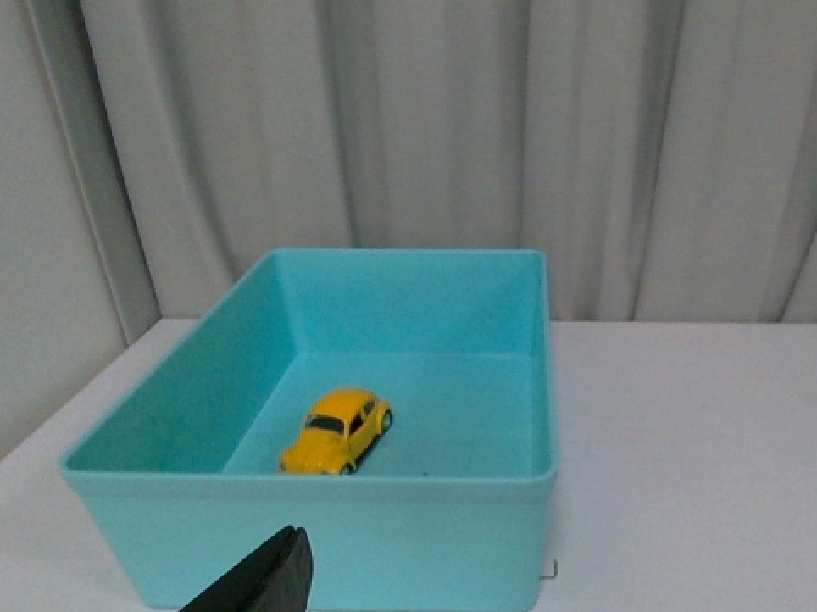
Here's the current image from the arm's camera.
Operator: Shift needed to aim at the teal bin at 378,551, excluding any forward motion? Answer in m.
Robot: I'd say 0.078 m left and 0.180 m down.
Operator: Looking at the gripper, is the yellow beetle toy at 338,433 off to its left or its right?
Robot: Left!
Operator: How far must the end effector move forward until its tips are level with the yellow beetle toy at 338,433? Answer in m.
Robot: 0.307 m in the pointing direction.
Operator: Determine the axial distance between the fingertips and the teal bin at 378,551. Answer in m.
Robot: 0.186 m forward.
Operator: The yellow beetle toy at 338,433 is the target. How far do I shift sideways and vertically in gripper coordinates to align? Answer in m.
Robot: Move 0.126 m left and 0.187 m down.
